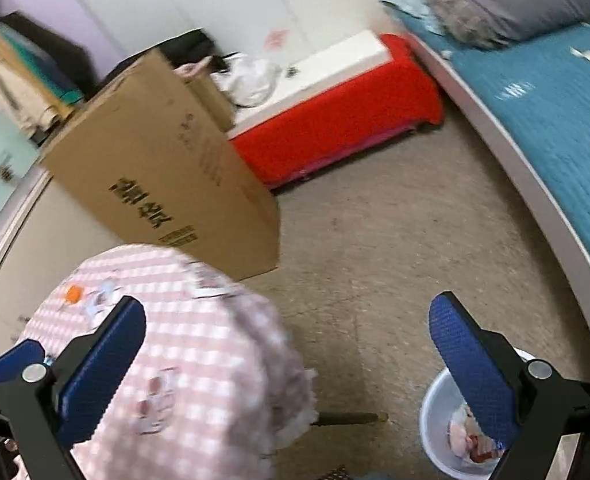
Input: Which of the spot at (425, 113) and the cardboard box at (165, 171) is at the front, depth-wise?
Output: cardboard box at (165, 171)
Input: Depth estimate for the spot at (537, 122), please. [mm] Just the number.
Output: 554
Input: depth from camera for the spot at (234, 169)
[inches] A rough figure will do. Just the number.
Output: 48
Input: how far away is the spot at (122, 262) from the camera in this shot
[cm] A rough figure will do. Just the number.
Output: 44
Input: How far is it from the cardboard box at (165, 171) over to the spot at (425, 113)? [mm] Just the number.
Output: 950
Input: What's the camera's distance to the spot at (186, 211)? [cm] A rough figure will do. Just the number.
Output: 109
